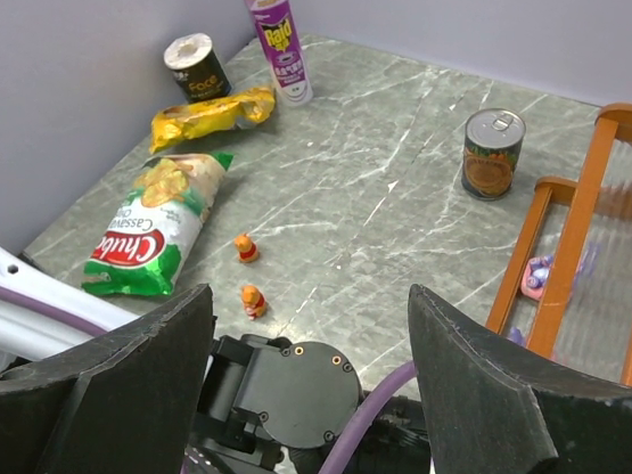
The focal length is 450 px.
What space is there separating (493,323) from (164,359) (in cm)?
48.5

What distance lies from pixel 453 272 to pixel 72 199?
2.336 feet

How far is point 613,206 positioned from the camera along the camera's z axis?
0.56 m

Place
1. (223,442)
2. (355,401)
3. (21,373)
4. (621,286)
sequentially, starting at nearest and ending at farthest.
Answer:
(21,373)
(355,401)
(223,442)
(621,286)

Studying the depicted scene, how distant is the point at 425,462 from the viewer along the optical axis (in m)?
0.27

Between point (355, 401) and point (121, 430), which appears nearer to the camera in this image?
point (121, 430)

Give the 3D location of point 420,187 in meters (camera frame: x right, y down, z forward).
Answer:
(0.160, -0.076, 0.681)

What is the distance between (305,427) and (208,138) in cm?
71.3

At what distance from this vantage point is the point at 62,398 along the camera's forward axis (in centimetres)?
6.6

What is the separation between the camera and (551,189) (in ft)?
1.96

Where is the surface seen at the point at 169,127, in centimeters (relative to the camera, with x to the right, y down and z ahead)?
(-25.6, -19.2, 78.5)

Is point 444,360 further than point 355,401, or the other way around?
point 355,401

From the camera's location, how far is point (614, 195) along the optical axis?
0.55 m

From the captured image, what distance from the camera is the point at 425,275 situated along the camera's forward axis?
59.8 cm

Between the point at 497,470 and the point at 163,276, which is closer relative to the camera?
the point at 497,470

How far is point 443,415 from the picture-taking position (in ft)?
0.33

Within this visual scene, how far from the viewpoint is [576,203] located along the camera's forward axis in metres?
0.43

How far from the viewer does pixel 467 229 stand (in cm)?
62.3

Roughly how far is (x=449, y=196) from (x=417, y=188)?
0.163 ft

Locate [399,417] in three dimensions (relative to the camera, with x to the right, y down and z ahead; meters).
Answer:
(0.052, 0.113, 0.276)

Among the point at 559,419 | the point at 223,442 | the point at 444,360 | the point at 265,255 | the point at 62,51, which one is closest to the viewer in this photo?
the point at 559,419

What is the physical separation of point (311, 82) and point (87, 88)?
1.338 ft

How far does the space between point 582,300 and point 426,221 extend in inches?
8.75
